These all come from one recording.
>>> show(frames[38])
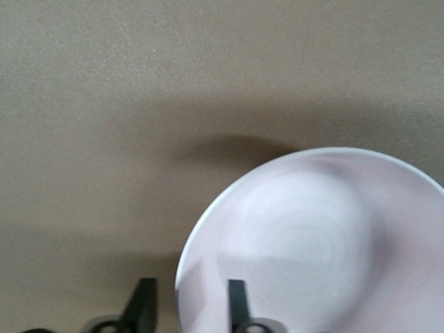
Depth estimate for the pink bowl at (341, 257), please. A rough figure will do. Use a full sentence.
The distance between the lens and the pink bowl at (341, 257) is 194 mm.
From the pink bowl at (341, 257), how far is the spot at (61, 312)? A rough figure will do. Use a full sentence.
The actual distance between the pink bowl at (341, 257) and the spot at (61, 312) is close to 148 mm.
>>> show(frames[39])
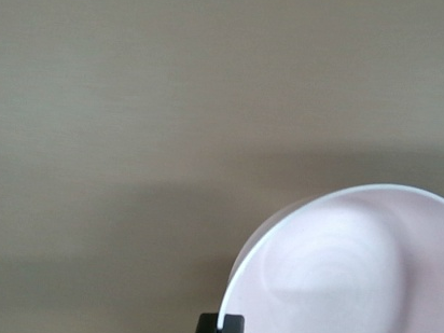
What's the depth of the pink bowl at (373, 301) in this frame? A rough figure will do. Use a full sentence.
In this image, the depth of the pink bowl at (373, 301) is roughly 201 mm.
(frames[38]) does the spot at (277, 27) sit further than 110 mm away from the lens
yes
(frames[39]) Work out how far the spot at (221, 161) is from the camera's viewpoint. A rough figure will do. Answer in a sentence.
The distance from the camera to the spot at (221, 161) comes out to 285 mm.
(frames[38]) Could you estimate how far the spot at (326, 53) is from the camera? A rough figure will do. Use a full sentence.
The range from the camera to the spot at (326, 53) is 178 mm.
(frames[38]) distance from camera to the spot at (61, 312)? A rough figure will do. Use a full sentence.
The range from the camera to the spot at (61, 312) is 198 mm.
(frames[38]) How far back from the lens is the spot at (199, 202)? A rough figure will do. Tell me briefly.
The spot at (199, 202) sits 190 mm from the camera.
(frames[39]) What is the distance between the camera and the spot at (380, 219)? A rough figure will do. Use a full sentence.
Looking through the camera, the spot at (380, 219) is about 193 mm away.
